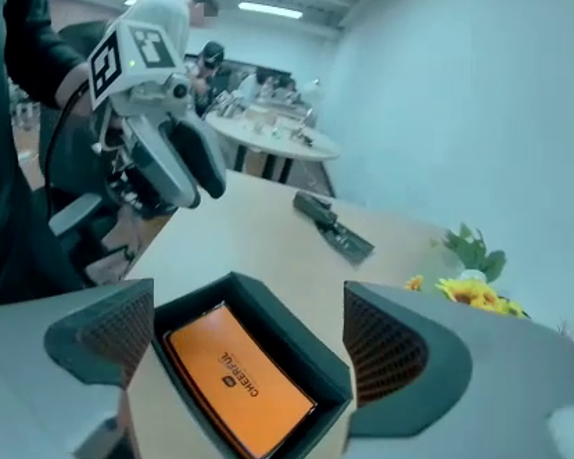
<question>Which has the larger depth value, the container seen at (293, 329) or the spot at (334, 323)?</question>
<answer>the spot at (334, 323)</answer>
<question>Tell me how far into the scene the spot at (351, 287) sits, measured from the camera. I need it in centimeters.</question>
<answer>9.1 cm</answer>
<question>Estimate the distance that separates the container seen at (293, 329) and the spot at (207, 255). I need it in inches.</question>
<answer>8.7 in</answer>
